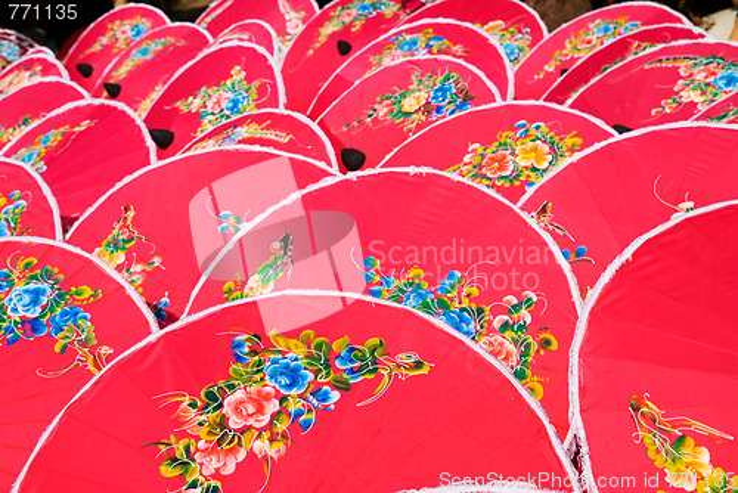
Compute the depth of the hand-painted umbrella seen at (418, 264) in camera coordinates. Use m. ~1.701 m
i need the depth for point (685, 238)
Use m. ~1.483 m
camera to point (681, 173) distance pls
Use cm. ~172.9 cm
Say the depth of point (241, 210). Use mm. ~1999 mm
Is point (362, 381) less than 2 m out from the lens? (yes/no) yes
